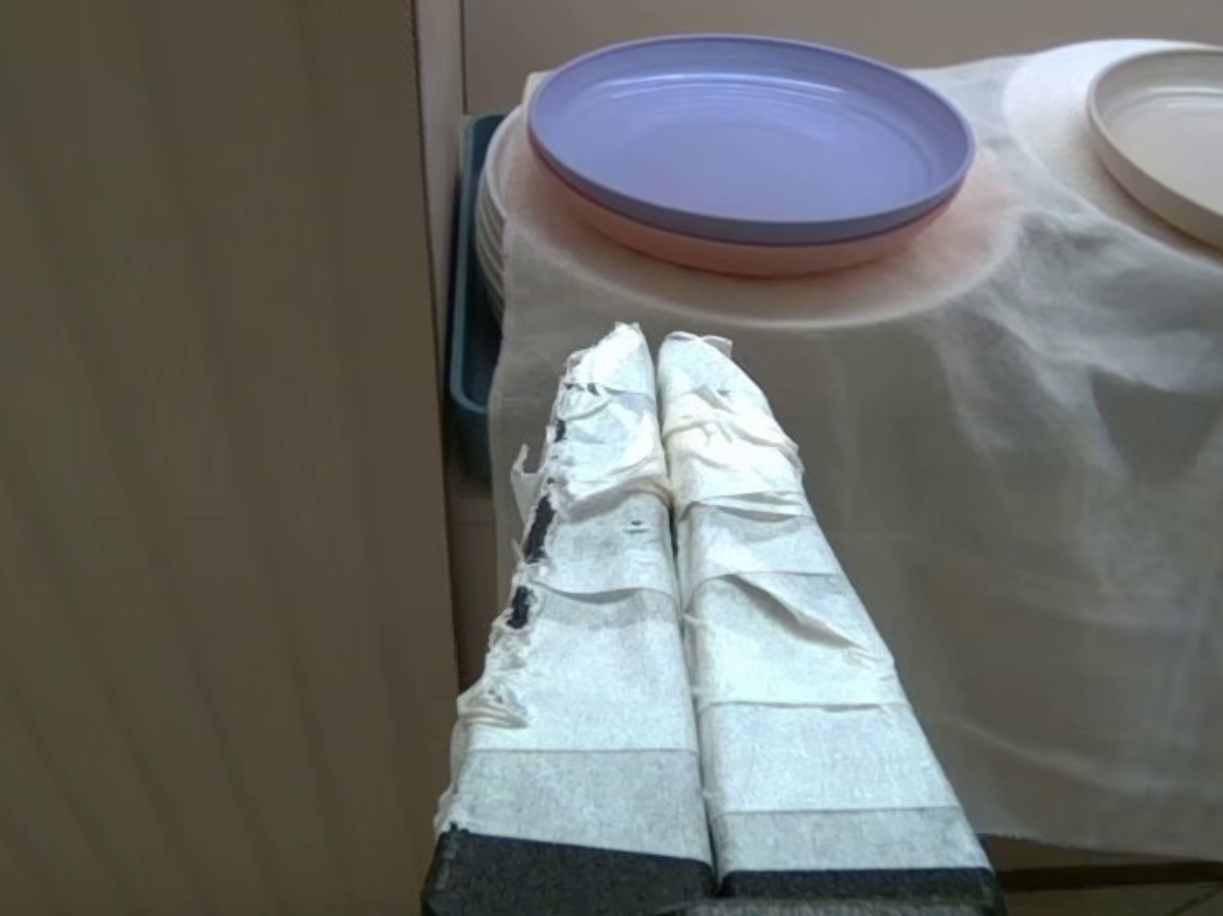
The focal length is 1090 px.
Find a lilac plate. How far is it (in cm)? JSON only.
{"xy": [741, 138], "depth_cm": 52.6}
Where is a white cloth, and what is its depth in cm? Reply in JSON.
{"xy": [1220, 491], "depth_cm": 45.8}
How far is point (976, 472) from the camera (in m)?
0.438
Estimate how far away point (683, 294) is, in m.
0.435
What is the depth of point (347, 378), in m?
0.380
